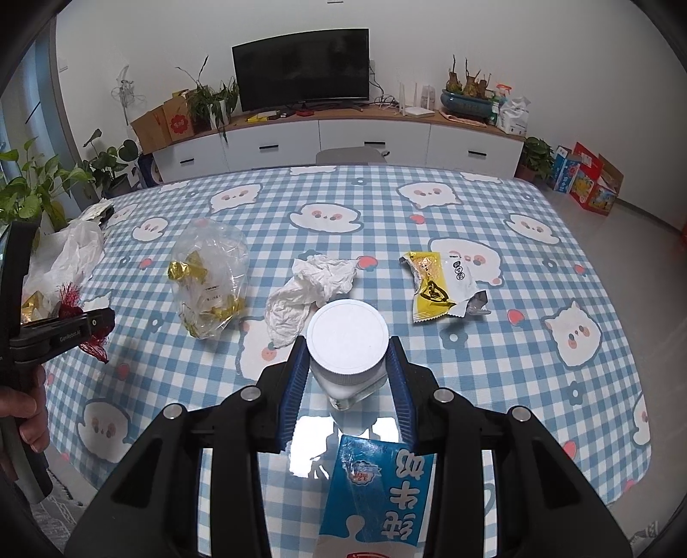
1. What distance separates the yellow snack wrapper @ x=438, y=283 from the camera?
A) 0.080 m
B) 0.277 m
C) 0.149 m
B)
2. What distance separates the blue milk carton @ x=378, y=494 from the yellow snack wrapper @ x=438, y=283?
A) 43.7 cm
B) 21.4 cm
B)
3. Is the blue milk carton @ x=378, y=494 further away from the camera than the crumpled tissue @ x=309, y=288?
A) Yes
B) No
B)
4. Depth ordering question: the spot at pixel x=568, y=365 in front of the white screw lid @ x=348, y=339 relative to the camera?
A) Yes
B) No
B)
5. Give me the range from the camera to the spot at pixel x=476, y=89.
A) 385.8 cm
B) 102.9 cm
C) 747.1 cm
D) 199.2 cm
B)
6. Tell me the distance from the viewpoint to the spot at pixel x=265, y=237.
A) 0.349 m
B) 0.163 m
A)
